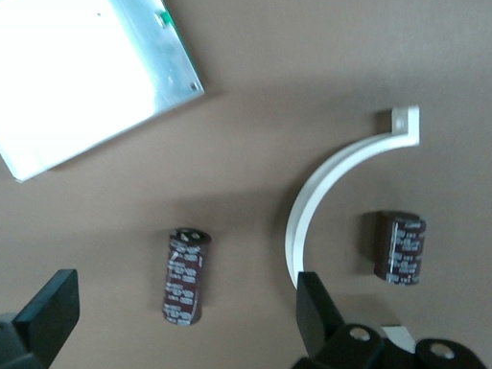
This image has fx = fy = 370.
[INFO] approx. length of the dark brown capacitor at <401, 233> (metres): 0.05
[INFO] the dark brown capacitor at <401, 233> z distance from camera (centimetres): 25
